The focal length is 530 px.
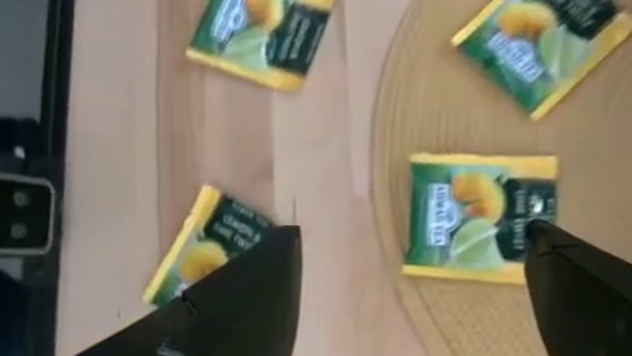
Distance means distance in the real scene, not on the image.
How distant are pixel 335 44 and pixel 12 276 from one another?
0.247 meters

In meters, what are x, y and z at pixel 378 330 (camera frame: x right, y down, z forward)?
(0.034, 0.081, 0.282)

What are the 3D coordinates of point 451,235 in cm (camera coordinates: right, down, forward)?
(7.0, 3.0, 27.1)

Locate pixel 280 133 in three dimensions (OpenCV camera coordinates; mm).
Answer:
(-20, -26, 315)

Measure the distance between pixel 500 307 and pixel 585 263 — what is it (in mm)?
196

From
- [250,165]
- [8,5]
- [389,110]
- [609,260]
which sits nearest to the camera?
[609,260]

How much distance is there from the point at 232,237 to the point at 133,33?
153mm

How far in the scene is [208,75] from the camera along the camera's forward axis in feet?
1.097

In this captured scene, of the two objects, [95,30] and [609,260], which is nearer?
[609,260]

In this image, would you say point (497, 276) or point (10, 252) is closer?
point (497, 276)

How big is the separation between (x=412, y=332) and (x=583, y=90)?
0.156m

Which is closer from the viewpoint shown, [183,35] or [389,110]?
[389,110]

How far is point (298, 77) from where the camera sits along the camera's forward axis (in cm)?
31.6

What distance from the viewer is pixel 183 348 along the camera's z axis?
0.206 ft

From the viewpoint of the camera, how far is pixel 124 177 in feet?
1.121

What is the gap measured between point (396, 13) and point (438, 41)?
0.031 metres

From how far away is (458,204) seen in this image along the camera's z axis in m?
0.270

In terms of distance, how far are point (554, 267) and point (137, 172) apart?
11.52 inches

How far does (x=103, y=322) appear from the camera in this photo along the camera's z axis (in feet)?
1.088

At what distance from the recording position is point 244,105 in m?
0.324

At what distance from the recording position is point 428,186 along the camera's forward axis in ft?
0.898

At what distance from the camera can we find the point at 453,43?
28.8 centimetres

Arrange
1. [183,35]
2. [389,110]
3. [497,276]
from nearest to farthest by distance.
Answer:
[497,276] < [389,110] < [183,35]
